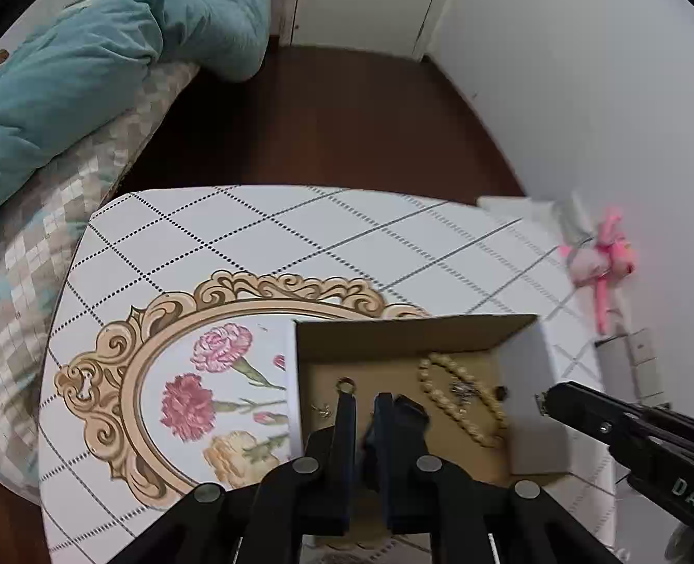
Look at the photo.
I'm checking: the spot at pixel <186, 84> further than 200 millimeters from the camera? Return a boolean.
True
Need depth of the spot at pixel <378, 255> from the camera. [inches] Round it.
11 inches.
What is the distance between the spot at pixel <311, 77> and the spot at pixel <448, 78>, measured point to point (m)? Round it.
0.78 meters.
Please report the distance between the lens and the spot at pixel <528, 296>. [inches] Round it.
12 inches.
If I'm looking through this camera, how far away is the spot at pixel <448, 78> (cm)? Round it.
152 centimeters.
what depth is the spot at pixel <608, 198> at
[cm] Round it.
64 centimeters.
